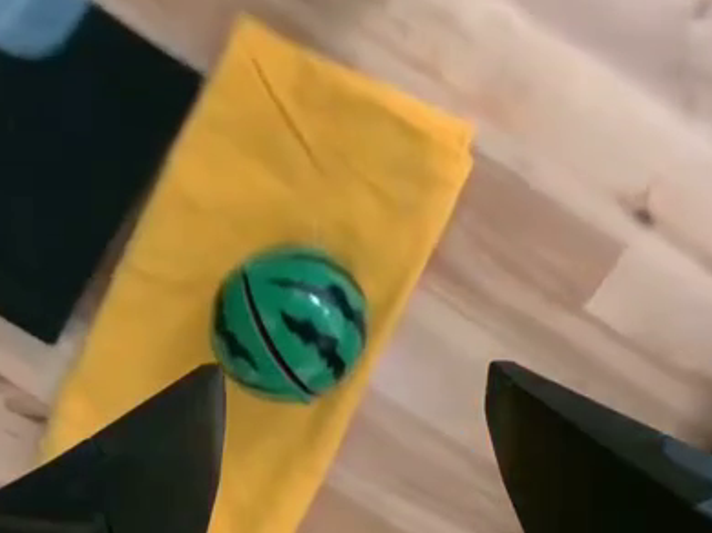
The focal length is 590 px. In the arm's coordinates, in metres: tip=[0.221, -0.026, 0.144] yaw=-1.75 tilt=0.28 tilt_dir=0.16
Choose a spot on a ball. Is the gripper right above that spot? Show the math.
Ball: pixel (291, 323)
Where the gripper would land: (364, 303)
Error right in the image ~ -0.026 m
Error up in the image ~ -0.006 m
Image right, in the arm's axes = (cos(yaw), sin(yaw)) = (cos(-1.75), sin(-1.75)) = (-0.178, -0.984)
Image up, in the arm's axes = (-sin(yaw), cos(yaw)) = (0.984, -0.178)
Move = error right * image right + error up * image up = -0.026 * (-0.178, -0.984) + (-0.006) * (0.984, -0.178) = (-0.001, 0.027) m
Goal = tip + move = (0.221, -0.026) + (-0.001, 0.027) = (0.220, 0.001) m
Length of the move = sqrt((-0.001)**2 + 0.027**2) = 0.027 m
Lined up (within 0.02 m)? 0.027 >= 0.02, so no
